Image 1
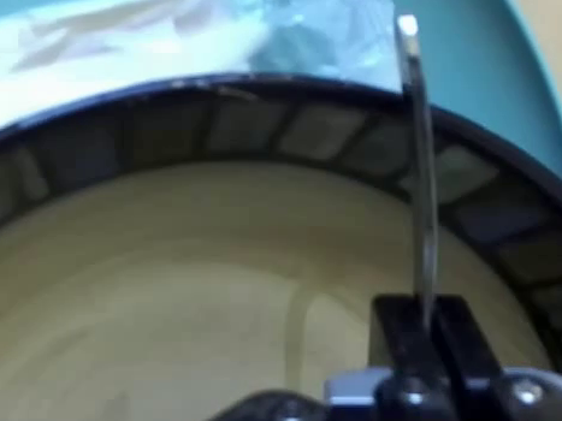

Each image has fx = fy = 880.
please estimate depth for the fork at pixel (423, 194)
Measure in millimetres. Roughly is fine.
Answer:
171mm
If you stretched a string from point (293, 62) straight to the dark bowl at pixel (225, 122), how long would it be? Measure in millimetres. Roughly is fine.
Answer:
51mm
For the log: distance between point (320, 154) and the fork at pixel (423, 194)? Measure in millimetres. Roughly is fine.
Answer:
21mm
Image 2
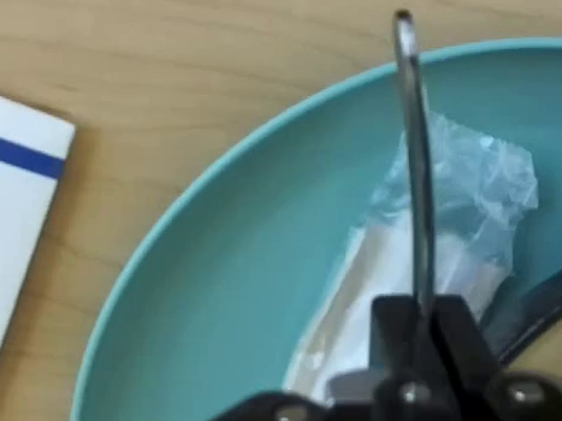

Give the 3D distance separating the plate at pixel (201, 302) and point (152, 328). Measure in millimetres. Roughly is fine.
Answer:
17mm
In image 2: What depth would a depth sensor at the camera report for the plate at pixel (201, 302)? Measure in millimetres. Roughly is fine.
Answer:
261mm
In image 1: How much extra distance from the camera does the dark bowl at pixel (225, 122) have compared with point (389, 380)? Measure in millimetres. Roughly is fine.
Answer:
22mm
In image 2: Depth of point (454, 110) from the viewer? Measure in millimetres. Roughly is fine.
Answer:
247mm
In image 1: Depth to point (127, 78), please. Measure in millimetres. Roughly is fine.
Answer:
191mm
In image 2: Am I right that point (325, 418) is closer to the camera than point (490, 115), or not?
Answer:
Yep
